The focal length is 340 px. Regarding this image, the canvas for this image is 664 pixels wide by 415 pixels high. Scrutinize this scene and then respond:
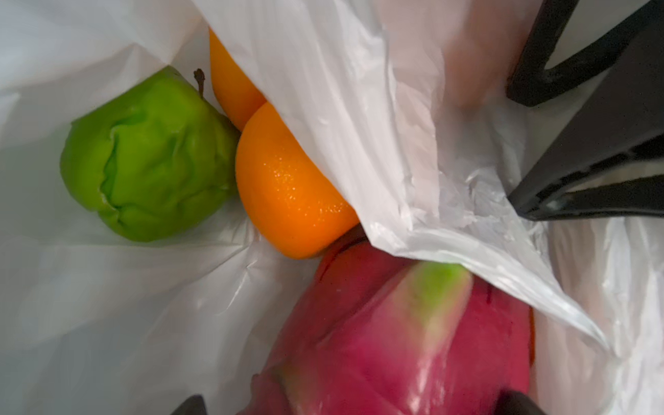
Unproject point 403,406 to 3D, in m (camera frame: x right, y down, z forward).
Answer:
(0.018, 0.045, 0.081)

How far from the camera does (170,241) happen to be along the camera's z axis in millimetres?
180

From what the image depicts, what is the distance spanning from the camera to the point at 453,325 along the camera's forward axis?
9.2cm

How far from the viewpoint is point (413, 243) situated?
93 millimetres

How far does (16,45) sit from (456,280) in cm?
11.4

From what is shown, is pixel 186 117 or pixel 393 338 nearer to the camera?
pixel 393 338

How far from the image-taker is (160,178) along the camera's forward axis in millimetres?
125

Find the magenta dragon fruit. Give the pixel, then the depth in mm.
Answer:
[395,354], 86 mm

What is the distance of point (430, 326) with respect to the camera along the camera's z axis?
0.089m

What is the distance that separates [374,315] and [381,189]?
31mm

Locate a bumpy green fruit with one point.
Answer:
(151, 157)

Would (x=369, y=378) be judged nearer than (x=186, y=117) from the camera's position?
Yes

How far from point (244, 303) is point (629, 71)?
6.32 inches

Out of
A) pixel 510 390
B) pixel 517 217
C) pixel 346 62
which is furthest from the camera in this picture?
pixel 517 217

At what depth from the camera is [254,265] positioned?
0.172 metres

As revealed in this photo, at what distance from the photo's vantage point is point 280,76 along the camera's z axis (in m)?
0.075

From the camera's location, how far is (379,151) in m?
0.081

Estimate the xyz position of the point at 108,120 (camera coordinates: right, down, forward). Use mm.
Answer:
(-67, -25, 109)

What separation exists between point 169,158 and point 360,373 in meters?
0.092
